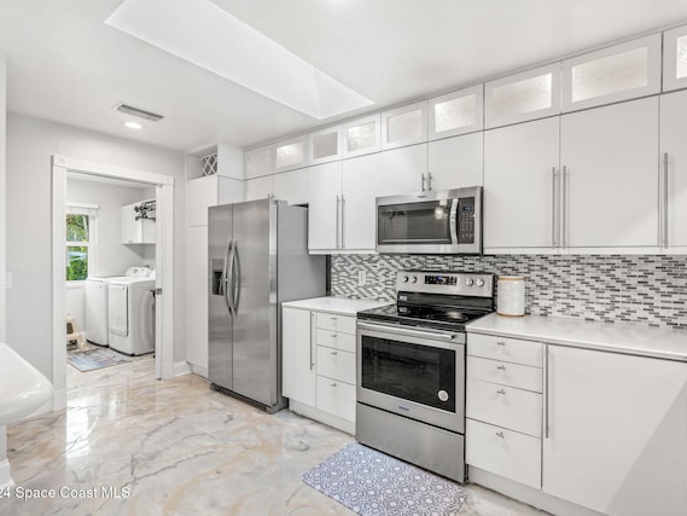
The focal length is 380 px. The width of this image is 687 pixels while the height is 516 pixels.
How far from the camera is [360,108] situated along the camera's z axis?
286cm

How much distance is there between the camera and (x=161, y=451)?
8.34ft

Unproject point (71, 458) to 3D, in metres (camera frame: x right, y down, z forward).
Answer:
(-1.74, 1.28, 2.46)

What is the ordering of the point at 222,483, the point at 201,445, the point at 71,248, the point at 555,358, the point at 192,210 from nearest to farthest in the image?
the point at 555,358 < the point at 222,483 < the point at 201,445 < the point at 192,210 < the point at 71,248

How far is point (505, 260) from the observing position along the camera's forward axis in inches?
101

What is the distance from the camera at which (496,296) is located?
101 inches

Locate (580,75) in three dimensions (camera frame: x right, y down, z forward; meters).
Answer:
(1.31, -1.01, 2.05)

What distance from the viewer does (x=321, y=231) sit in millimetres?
3236

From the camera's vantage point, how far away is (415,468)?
90.9 inches

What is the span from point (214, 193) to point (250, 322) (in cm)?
141

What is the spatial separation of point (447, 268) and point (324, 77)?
1.72 metres

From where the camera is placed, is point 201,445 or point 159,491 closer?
point 159,491

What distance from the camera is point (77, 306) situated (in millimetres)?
5690

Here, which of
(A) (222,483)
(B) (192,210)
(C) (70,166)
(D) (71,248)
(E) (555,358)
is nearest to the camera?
(E) (555,358)

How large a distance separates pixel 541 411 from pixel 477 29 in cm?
195

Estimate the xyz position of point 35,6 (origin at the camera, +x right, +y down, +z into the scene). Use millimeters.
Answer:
(-1416, -1157, 1768)

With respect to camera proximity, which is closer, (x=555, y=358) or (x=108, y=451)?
(x=555, y=358)

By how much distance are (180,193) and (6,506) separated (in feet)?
9.55

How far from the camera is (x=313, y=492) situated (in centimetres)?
209

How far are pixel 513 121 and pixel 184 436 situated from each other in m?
3.07

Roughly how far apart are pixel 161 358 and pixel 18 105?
98.6 inches

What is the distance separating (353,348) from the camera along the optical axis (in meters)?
2.68

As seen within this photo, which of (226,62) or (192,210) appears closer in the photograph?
(226,62)
